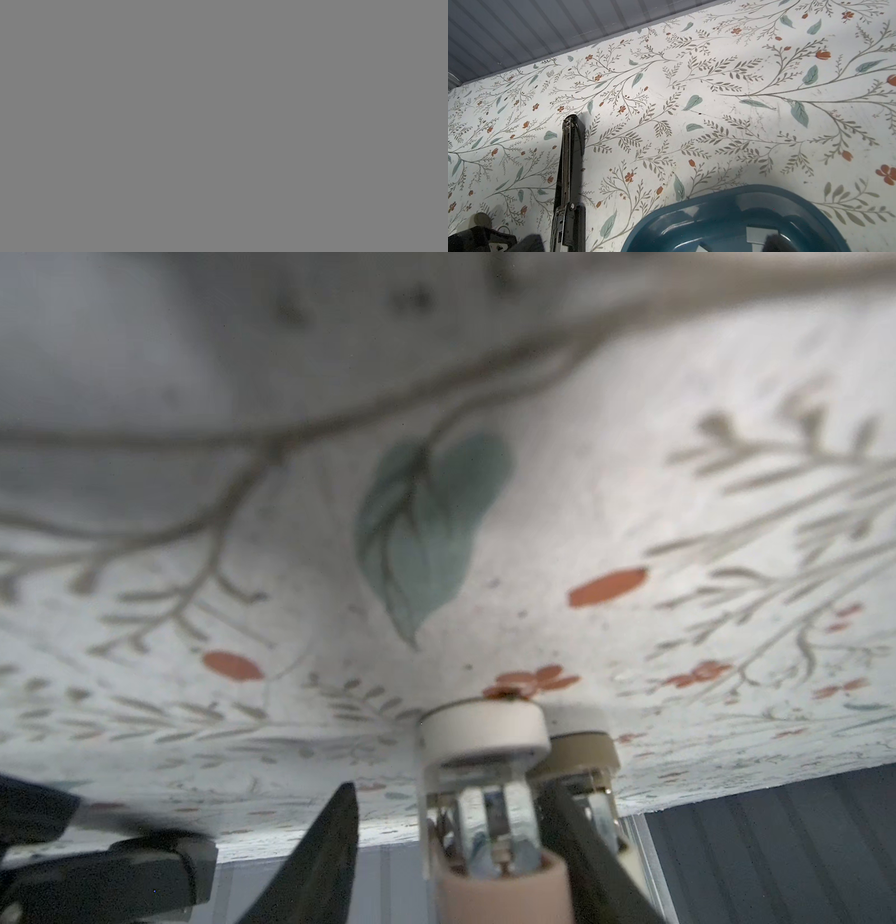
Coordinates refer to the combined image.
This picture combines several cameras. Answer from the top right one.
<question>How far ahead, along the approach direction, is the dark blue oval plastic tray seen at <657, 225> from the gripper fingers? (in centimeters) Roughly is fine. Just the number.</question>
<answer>8</answer>
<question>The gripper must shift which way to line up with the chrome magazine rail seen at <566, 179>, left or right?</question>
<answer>left</answer>
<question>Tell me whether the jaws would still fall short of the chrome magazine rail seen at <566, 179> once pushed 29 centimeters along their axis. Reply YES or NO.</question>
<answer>NO.</answer>
